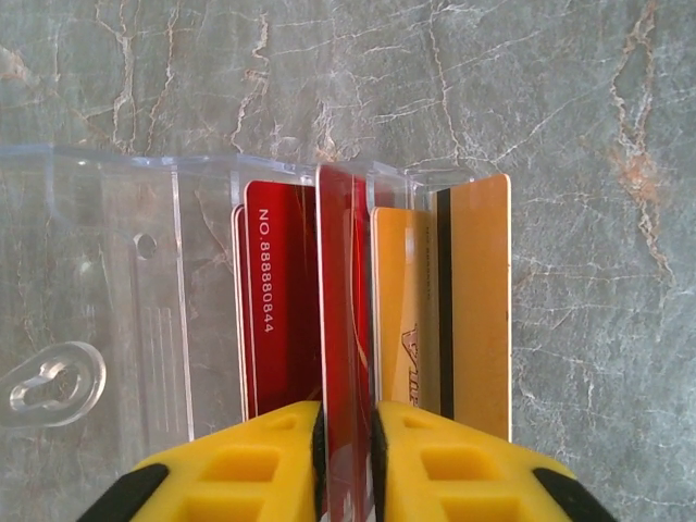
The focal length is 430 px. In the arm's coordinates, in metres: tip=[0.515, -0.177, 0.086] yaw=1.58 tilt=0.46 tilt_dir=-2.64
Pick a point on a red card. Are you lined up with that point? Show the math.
Red card: at (346, 315)
Going straight down, the gripper lands at: (348, 420)
Error right in the picture ≈ 0.001 m
Error up in the picture ≈ 0.024 m
Picture right, in the arm's axes = (cos(yaw), sin(yaw)) = (cos(1.58), sin(1.58)) = (-0.009, 1.000)
Picture up, in the arm's axes = (-sin(yaw), cos(yaw)) = (-1.000, -0.009)
Move = error right · picture right + error up · picture up = 0.001 · (-0.009, 1.000) + 0.024 · (-1.000, -0.009) = (-0.024, 0.001) m
Goal = tip + move = (0.515, -0.177) + (-0.024, 0.001) = (0.491, -0.176) m
Distance to move = √((-0.024)² + 0.001²) = 0.024 m
Lined up (within 0.02 m)? 0.024 ≥ 0.02, so no
